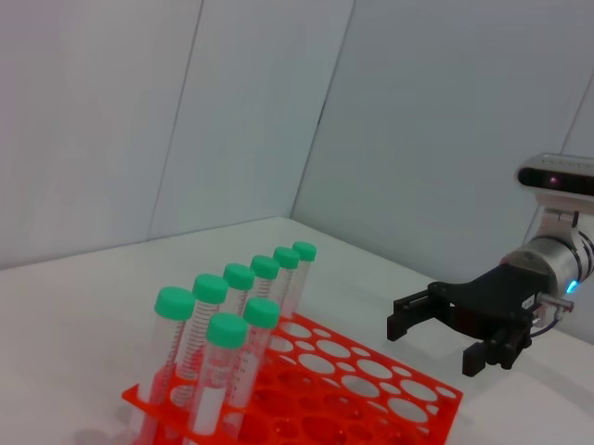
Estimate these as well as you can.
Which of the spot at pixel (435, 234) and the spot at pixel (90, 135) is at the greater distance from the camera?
spot at pixel (435, 234)
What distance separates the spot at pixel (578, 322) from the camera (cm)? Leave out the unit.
86.4
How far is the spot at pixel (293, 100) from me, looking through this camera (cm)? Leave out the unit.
89.9
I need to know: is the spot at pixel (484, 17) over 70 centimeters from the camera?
Yes.
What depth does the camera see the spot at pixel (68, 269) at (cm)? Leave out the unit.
57.8
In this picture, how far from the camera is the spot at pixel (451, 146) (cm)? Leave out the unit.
91.5
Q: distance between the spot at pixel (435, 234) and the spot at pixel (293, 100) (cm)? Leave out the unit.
32.1
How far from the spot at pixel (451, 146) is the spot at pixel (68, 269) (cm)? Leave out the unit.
61.5
